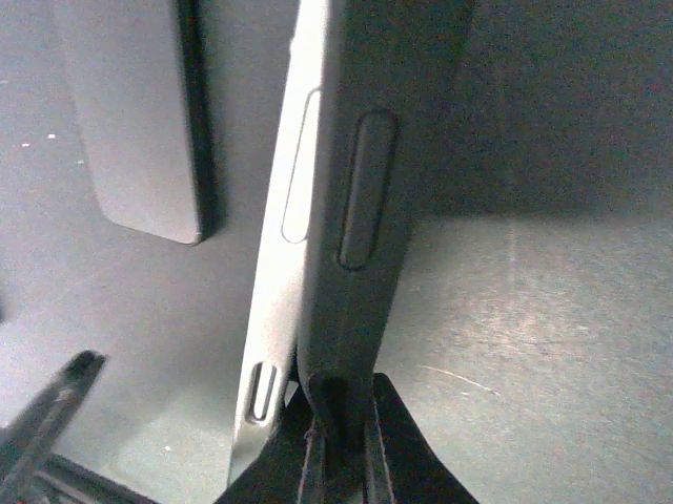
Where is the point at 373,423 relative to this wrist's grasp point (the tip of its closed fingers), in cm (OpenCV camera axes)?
(0.5, -0.3, -2.3)

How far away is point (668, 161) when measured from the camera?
0.10m

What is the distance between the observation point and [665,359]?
114mm

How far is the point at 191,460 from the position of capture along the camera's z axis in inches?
10.27

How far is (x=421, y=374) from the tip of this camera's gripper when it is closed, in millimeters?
67

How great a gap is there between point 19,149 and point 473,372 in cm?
25.6

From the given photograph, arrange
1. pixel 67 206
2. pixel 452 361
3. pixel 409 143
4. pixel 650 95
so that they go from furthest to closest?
1. pixel 67 206
2. pixel 452 361
3. pixel 650 95
4. pixel 409 143

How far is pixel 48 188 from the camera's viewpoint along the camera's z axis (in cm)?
22.4

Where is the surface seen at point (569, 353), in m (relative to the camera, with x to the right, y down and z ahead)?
(0.073, 0.031, 0.125)

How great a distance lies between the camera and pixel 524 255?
121 millimetres

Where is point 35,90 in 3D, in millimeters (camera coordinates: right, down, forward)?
(-144, -79, 197)

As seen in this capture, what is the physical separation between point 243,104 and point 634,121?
11.8 cm

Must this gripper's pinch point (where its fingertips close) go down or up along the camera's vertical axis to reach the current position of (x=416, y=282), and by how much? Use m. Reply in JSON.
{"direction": "up", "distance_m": 0.023}

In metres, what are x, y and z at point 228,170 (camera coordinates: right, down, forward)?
(-0.041, -0.033, 0.162)

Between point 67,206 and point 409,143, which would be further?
point 67,206

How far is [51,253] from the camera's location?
250mm

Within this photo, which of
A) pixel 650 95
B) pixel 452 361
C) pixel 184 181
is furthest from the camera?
pixel 184 181

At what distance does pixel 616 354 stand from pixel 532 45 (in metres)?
0.09

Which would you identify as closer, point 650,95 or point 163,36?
point 650,95

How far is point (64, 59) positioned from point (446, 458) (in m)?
0.23

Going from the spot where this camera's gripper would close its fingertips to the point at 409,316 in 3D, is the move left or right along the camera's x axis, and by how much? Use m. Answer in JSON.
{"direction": "right", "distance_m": 0.025}

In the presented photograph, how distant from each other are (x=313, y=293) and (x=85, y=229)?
0.21 metres

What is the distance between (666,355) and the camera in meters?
0.11

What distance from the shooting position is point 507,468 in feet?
0.49

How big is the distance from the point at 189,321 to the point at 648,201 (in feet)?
0.63

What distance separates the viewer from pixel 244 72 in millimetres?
143

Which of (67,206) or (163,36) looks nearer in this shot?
(163,36)
